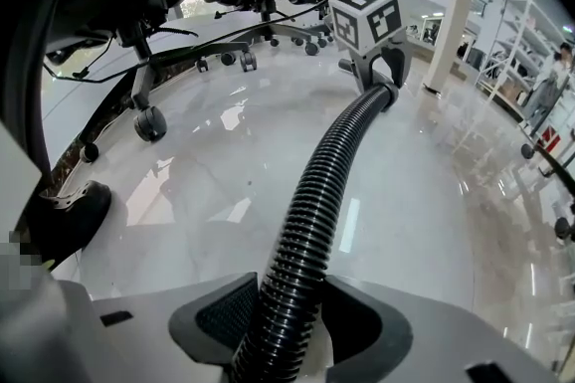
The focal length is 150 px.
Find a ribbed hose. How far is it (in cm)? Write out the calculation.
Pixel: (319, 193)
Edges: (276, 252), (324, 269)
Size in pixels = √((324 − 276)² + (269 − 252)²) = 51 px
Actual size ≈ 3.3 cm
Depth = focal length × actual size / size in pixels = 150 × 3.3 / 51 = 9.7 cm
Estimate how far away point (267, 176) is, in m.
0.161
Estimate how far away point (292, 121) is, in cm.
21.1
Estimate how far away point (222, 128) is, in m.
0.219
